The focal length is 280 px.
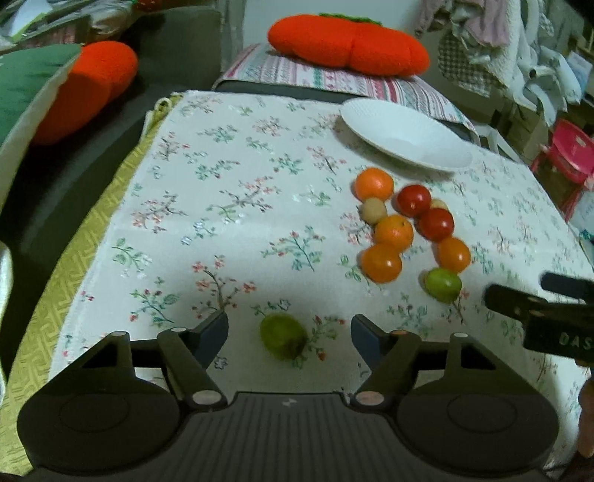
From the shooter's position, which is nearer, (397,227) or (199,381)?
(199,381)

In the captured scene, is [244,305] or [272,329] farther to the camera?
[244,305]

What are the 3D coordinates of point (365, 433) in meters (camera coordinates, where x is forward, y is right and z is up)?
(0.048, 0.016, -0.038)

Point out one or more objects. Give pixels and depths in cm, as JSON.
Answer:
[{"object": "yellow patterned cloth", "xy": [74, 267], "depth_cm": 19.9}, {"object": "desk", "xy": [222, 207], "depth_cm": 26.3}, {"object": "white plate", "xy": [404, 136], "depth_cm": 40.3}]

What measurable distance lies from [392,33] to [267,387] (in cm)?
63.6

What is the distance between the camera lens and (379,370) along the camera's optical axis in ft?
0.239

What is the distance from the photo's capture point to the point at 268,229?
250 mm

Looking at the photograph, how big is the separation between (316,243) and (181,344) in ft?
0.569

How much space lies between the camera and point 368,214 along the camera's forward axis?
0.263 meters

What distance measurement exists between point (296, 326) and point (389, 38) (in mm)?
555

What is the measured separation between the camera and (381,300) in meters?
0.215

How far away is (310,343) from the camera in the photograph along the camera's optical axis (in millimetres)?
188

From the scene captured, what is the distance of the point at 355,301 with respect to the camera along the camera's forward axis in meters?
0.213

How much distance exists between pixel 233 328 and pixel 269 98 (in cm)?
38.5

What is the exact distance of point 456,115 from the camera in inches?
17.82

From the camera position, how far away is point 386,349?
0.322 ft

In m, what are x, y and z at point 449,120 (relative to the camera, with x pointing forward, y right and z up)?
(0.452, 0.331, 0.276)

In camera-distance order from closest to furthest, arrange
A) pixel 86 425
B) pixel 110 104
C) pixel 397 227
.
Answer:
pixel 86 425 < pixel 397 227 < pixel 110 104
